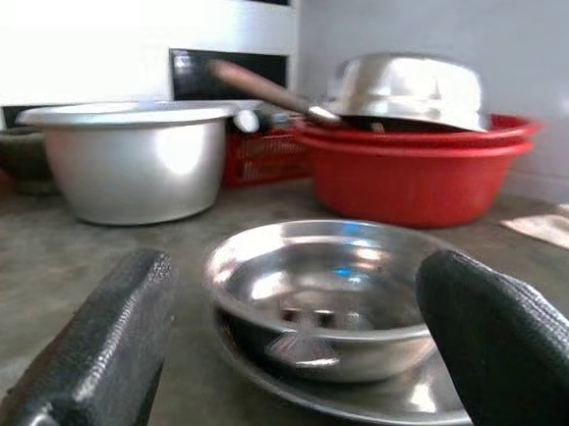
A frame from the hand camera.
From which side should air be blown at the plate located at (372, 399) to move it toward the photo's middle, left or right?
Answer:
right
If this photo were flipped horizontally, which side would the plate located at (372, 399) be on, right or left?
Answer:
left
